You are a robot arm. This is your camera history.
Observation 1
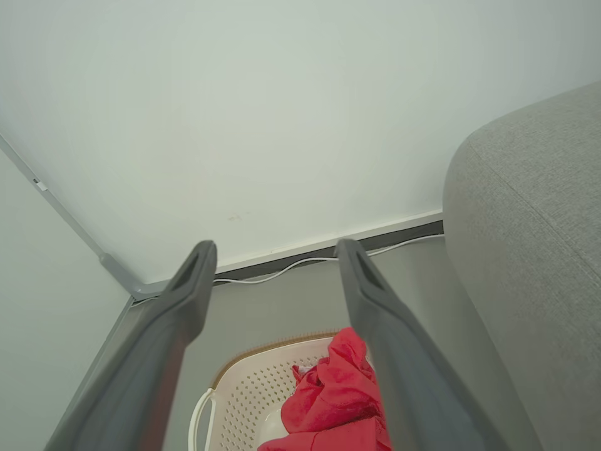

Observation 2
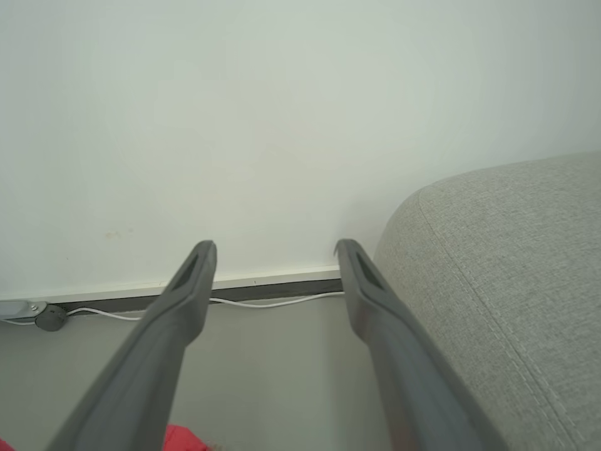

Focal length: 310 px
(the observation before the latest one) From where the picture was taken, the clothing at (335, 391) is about 37.5 cm away.
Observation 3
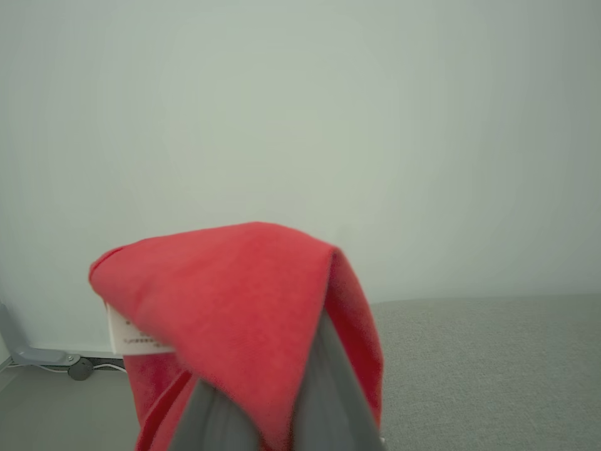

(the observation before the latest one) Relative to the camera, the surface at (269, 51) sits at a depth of 38.2 cm.
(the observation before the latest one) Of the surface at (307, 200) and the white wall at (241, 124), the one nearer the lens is the white wall at (241, 124).
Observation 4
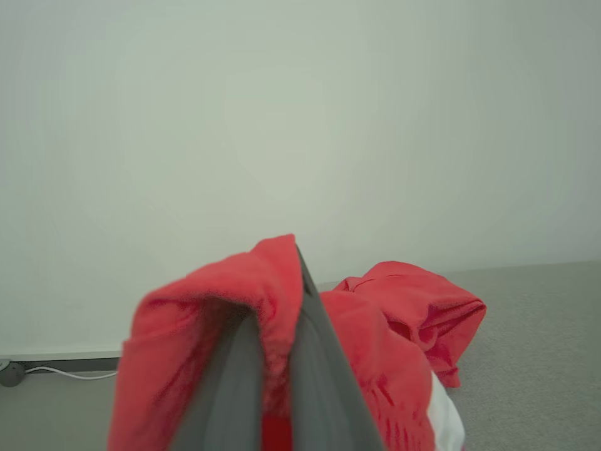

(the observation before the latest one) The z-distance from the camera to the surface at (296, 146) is 58.8 cm.
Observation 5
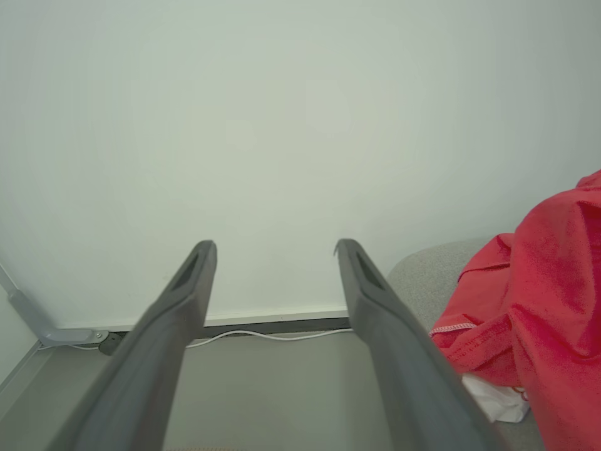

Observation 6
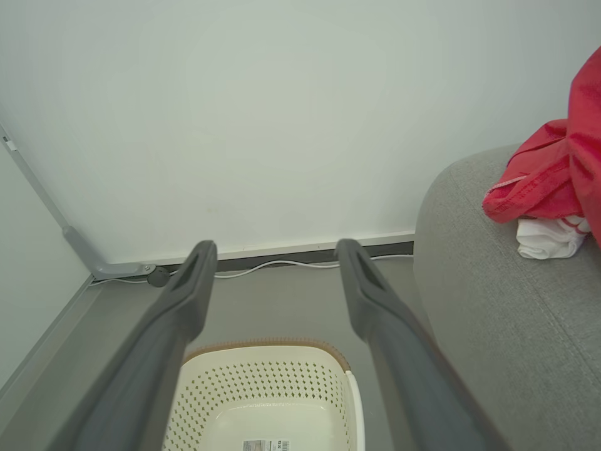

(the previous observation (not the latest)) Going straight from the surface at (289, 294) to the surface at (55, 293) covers 57.0 cm.
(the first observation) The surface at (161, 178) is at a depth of 67.7 cm.
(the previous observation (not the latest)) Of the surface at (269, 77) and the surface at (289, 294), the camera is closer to the surface at (269, 77).
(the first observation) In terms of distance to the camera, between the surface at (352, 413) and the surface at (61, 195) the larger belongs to the surface at (61, 195).
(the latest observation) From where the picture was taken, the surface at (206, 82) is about 55.9 cm away.
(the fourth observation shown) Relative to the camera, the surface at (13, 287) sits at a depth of 60.1 cm.
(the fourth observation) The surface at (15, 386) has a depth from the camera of 63.6 cm.
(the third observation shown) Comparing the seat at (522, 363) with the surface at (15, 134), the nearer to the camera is the seat at (522, 363).
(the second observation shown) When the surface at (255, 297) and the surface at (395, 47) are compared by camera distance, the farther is the surface at (255, 297).
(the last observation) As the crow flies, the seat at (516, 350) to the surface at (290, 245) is 54.2 cm.
